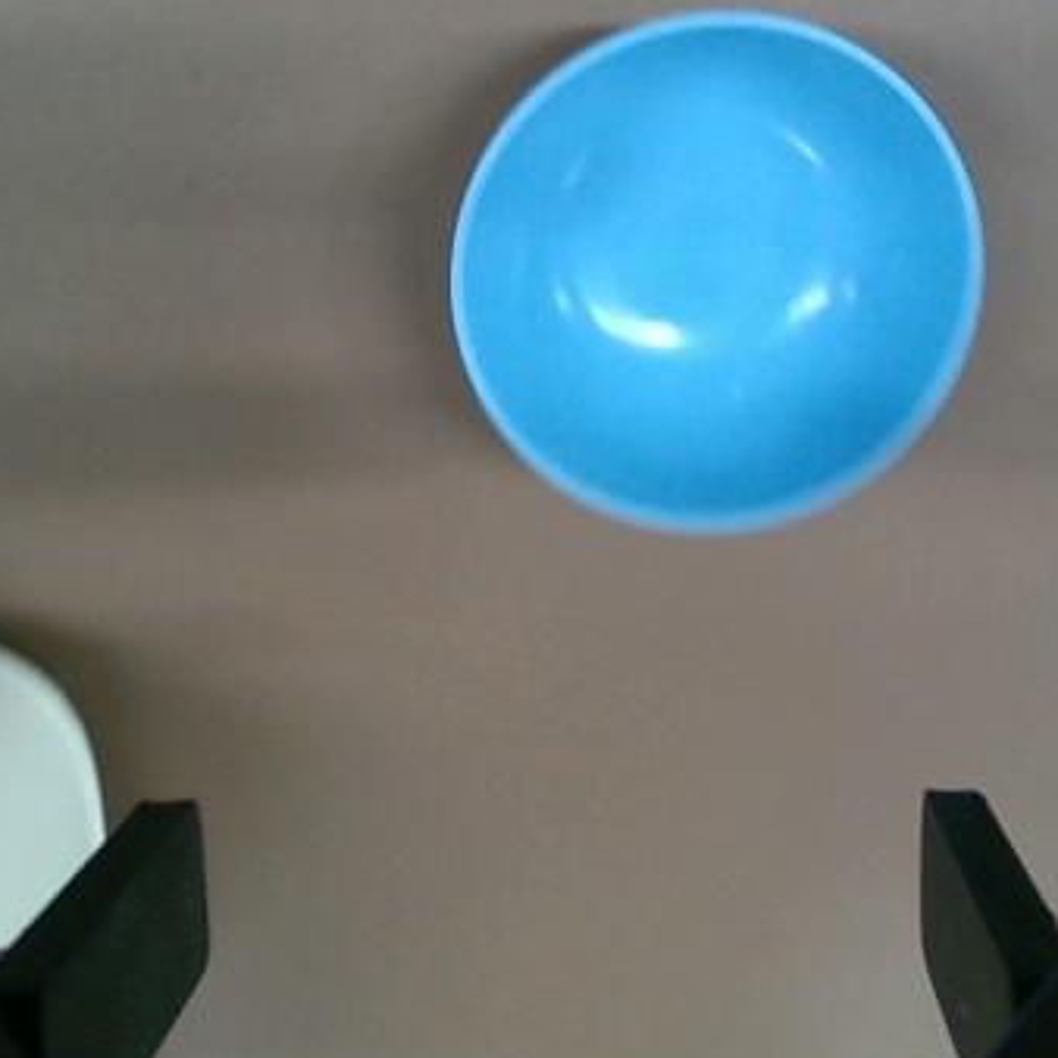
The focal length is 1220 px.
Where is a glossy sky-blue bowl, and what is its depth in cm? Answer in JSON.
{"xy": [715, 270], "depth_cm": 35.0}
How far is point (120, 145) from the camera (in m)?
0.33
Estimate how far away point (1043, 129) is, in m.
0.36
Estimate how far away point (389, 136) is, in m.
0.34
